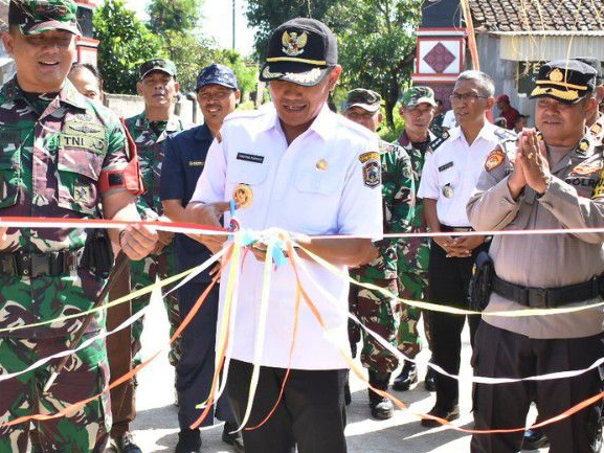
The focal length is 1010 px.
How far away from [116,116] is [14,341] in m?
0.98

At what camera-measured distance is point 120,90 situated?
32.4 m

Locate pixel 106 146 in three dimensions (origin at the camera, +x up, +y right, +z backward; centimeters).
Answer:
(30, -73, -374)

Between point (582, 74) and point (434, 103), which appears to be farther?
point (434, 103)

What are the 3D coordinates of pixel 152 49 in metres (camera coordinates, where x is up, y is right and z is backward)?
(5.84, -4.94, -33.16)

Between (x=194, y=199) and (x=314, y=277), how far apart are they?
0.63 m

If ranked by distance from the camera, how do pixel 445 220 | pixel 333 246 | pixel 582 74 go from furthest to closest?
pixel 445 220
pixel 582 74
pixel 333 246

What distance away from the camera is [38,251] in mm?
3514

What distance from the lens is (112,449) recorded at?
5514mm

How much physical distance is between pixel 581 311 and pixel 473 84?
2.35 metres

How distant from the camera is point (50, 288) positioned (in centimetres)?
354

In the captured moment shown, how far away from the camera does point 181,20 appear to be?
212 ft

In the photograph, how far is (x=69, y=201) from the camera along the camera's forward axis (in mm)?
3615

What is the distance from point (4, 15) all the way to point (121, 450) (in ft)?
183

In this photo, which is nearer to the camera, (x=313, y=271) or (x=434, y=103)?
(x=313, y=271)

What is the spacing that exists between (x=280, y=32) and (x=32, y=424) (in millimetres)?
1695

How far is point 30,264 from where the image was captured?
3.50 metres

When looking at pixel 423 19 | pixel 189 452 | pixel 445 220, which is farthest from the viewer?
pixel 423 19

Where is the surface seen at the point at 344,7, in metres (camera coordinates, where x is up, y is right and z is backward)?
(7.13, 1.37, -33.52)

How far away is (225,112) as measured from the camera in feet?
18.6

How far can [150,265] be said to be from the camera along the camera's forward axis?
619cm

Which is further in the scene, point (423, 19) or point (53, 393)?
point (423, 19)

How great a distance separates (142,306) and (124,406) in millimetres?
833
